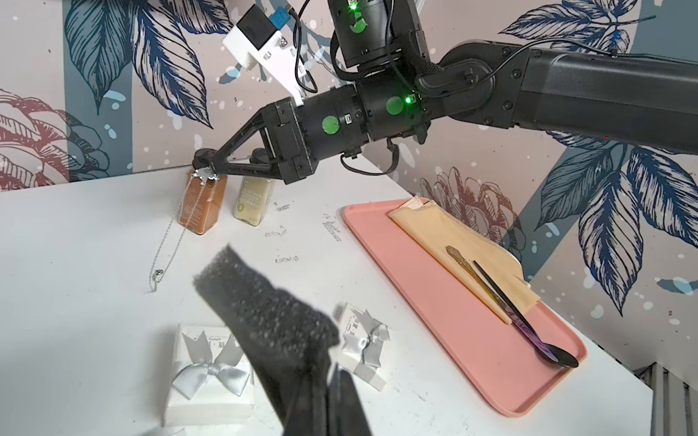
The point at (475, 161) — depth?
80.7 centimeters
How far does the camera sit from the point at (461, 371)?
50.4 centimeters
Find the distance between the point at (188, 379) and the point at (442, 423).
28.4 centimeters
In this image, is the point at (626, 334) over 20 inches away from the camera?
yes
